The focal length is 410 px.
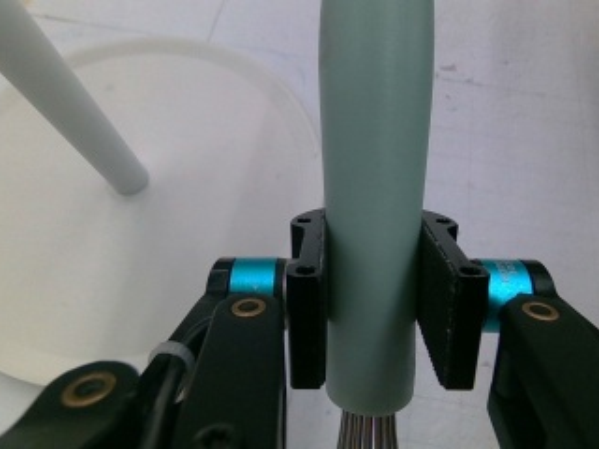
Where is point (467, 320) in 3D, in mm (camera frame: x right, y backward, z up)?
(30, -70, -17)

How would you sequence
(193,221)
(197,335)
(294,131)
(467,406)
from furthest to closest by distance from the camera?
(294,131)
(193,221)
(467,406)
(197,335)

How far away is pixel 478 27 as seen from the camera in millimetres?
281

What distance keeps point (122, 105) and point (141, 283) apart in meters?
0.11

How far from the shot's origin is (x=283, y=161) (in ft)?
0.75

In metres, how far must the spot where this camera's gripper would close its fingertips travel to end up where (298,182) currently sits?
0.12

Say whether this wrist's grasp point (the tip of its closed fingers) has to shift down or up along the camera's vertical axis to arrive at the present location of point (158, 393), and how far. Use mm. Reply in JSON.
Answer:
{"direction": "down", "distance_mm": 16}

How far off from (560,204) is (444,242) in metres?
0.19

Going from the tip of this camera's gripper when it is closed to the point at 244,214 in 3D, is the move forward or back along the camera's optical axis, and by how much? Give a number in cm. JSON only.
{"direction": "forward", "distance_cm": 10.3}

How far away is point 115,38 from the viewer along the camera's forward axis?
0.27 meters

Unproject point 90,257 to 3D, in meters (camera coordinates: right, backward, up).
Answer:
(-0.103, -0.209, -0.016)

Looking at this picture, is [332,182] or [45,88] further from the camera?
[45,88]

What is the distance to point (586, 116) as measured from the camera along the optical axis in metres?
0.25

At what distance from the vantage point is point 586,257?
21.2 centimetres

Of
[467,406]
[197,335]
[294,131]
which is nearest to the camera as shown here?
[197,335]

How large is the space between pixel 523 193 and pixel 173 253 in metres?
0.20

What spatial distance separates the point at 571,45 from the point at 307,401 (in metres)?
0.30

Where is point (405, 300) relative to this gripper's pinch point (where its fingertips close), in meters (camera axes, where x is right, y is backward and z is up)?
(0.005, 0.023, -0.009)

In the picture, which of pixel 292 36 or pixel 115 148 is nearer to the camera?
pixel 115 148

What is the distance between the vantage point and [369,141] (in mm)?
78

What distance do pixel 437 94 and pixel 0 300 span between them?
266 mm

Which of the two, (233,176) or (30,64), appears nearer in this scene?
(30,64)

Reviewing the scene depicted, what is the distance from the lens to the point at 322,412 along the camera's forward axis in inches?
7.37

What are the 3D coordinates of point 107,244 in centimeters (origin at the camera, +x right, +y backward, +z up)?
(-9.6, -21.2, -1.0)

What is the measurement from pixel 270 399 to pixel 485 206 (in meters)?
0.21

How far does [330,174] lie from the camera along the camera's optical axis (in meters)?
0.09

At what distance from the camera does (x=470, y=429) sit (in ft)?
0.60
